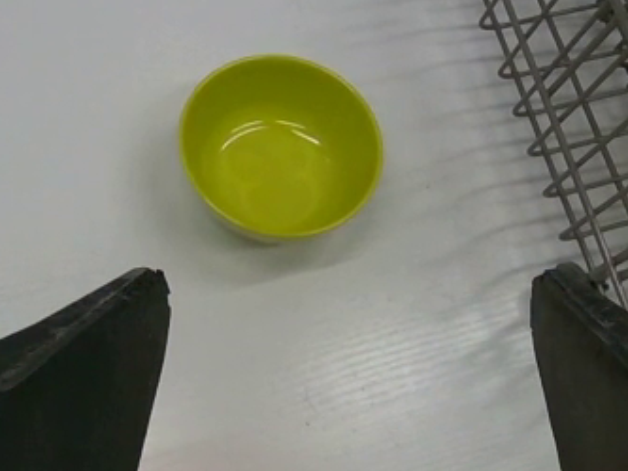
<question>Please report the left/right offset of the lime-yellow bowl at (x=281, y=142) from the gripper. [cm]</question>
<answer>The sideways correction needed to align the end effector with the lime-yellow bowl at (x=281, y=142) is 5 centimetres left.</answer>
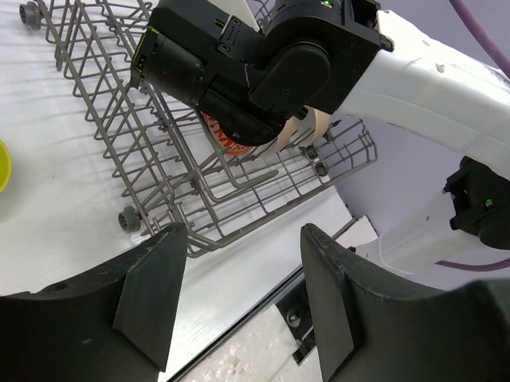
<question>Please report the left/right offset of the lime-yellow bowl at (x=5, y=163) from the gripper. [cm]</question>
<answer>The sideways correction needed to align the end effector with the lime-yellow bowl at (x=5, y=163) is 27 centimetres left.</answer>
